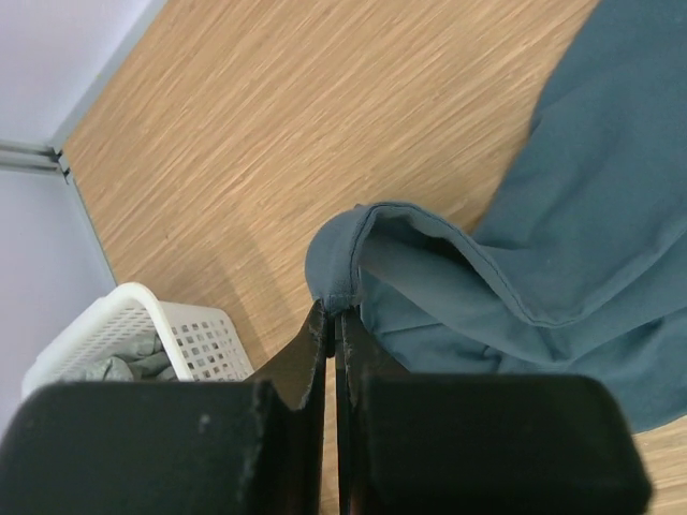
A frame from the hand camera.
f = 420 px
Distance of the surface at (x=449, y=32) relative to the surface at (x=8, y=254)?
54.4 centimeters

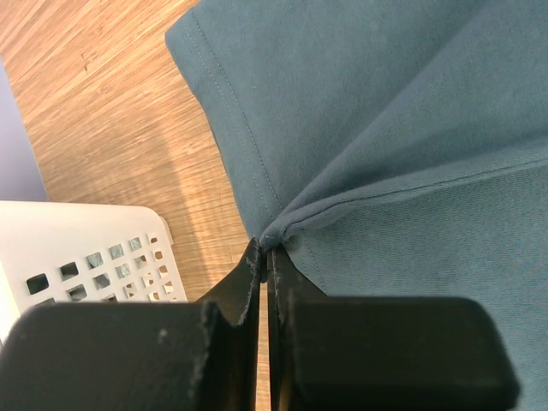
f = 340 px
Distance of the surface at (x=197, y=96) relative to the surface at (x=2, y=255)?
11.2 centimeters

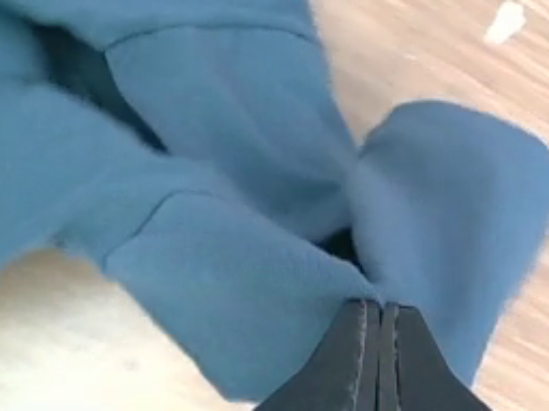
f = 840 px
Distance of the surface at (x=239, y=129) relative to the surface at (x=71, y=268)?
12.6 centimeters

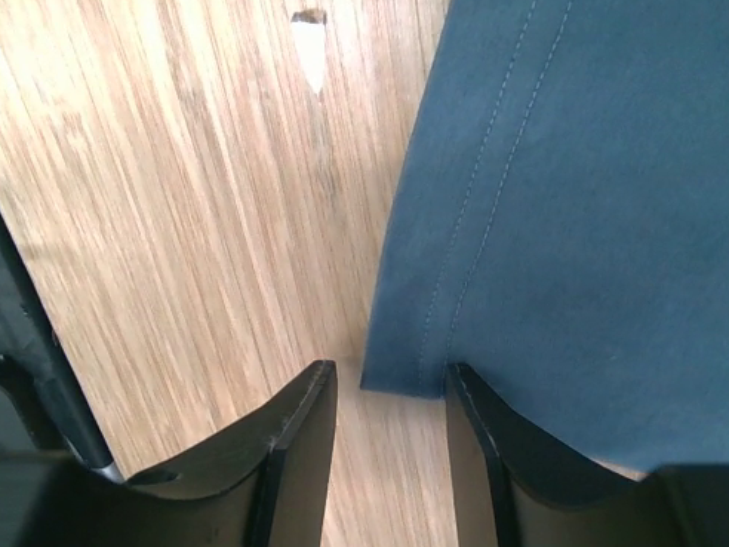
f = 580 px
Distance of the surface at (x=680, y=415) relative to the surface at (x=640, y=114)?
7.6 centimeters

